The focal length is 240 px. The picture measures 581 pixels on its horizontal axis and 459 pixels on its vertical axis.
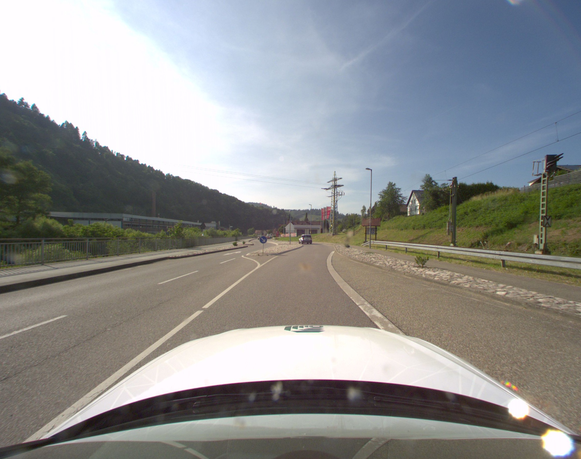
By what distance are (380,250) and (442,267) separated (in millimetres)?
11008

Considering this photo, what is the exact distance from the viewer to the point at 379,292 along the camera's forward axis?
590cm

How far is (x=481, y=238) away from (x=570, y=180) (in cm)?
1110

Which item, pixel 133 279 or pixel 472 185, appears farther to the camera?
pixel 472 185

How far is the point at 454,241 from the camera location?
25828 millimetres

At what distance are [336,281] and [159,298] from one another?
197 inches

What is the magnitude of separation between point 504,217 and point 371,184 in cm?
1669

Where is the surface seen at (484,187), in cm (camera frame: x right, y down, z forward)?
(4845, -1040, 5772)

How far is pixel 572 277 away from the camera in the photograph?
21.6 ft

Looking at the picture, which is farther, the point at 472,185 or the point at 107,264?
the point at 472,185

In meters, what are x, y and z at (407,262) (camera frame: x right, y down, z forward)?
(5.55, 1.52, 10.97)

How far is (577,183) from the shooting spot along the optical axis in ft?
75.2

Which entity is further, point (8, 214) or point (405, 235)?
point (8, 214)

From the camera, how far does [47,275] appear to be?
889cm

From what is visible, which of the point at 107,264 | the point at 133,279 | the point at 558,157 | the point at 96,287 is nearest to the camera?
the point at 96,287

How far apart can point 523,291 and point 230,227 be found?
50.2 metres

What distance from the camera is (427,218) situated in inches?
1809

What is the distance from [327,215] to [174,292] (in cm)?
5580

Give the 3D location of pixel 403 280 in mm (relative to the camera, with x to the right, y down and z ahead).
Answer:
(3685, 1634, 7556)

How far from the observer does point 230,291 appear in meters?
6.66

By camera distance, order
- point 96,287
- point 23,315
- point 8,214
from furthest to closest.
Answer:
point 8,214 > point 96,287 > point 23,315

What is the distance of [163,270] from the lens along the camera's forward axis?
11.2 m

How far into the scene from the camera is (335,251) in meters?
21.1
